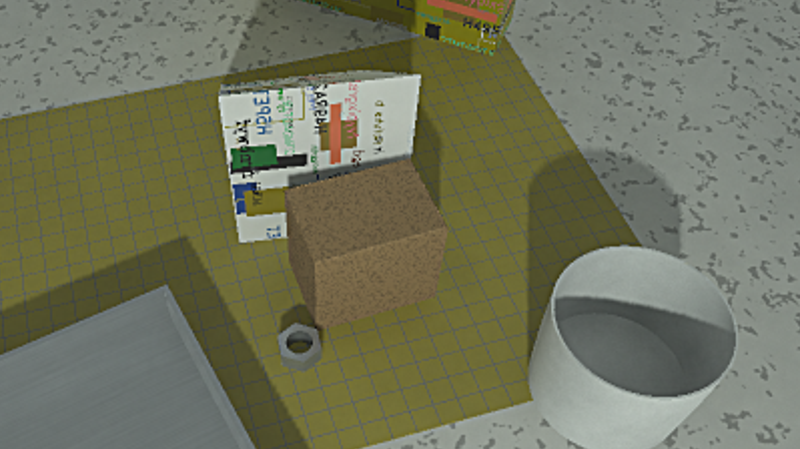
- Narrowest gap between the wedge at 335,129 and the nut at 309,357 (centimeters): 6.1 cm
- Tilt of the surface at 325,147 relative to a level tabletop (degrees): 90°
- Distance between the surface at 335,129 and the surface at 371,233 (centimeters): 5.3 cm
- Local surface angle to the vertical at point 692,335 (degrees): 2°
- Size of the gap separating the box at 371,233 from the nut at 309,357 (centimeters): 0.4 cm
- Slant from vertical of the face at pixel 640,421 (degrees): 2°
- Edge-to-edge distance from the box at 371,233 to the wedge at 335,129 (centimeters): 0.5 cm
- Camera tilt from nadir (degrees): 40°
